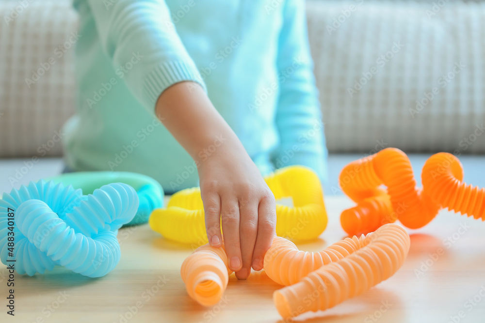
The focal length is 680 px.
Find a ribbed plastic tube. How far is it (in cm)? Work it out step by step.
Position in the image: (302, 268)
Edge pixels: (184, 282), (405, 256)
Apparent size = √((405 − 184)² + (282 − 256)²) = 223 px
Actual size ≈ 16.0 cm
Distance from the camera = focal length × actual size ÷ apparent size = 680 × 16.0 ÷ 223 = 48.8 cm
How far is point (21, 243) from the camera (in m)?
0.53
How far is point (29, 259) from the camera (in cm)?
52.6
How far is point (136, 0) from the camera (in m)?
0.71
